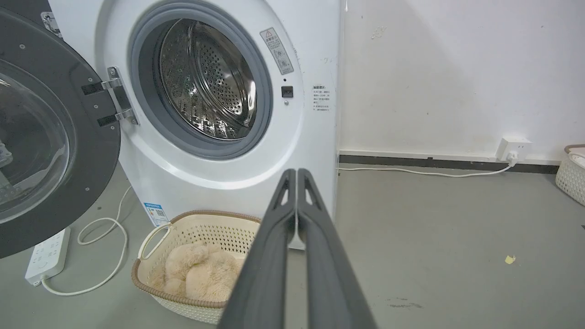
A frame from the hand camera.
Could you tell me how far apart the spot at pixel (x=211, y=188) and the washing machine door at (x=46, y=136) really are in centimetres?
34.9

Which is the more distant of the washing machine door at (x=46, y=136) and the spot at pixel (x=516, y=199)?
spot at pixel (x=516, y=199)

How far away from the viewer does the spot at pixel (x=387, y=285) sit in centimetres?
58.2

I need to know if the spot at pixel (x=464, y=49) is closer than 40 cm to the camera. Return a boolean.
False

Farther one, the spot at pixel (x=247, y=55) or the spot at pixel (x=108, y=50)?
spot at pixel (x=108, y=50)

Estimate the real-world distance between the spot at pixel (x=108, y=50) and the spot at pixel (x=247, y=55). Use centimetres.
33.6

